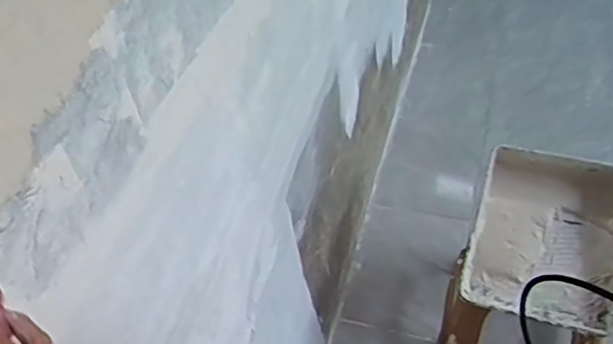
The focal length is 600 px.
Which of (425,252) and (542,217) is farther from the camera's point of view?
(425,252)

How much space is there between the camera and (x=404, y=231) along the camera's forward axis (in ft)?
5.666

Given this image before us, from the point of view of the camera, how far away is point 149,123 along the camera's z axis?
57.4cm

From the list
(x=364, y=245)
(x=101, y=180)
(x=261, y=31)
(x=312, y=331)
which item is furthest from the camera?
(x=364, y=245)

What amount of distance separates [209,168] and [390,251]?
1.060 metres

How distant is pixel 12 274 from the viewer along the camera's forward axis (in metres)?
0.430

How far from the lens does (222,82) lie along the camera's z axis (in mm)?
707

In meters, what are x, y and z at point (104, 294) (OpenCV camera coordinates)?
(-0.187, 0.113, 0.552)

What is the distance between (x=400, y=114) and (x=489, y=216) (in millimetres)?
863

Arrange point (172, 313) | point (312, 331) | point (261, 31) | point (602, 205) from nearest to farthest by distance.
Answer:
point (172, 313) → point (261, 31) → point (602, 205) → point (312, 331)

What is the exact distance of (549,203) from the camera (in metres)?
1.211

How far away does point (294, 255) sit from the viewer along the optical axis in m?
1.138

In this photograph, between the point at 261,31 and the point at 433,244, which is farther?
the point at 433,244

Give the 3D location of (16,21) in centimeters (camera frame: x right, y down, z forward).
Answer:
(-19.3, -10.0, 39.8)

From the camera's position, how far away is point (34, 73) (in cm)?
42.1

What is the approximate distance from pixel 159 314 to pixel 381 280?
3.497 feet

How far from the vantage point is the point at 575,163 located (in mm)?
1198

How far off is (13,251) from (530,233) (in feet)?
3.289

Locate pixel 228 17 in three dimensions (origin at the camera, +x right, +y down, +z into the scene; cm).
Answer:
(-9.0, -18.0, 69.6)

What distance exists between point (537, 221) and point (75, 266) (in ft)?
3.159

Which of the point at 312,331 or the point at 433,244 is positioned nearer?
the point at 312,331

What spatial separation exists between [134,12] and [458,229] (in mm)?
1363

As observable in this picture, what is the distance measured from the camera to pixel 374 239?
1720mm
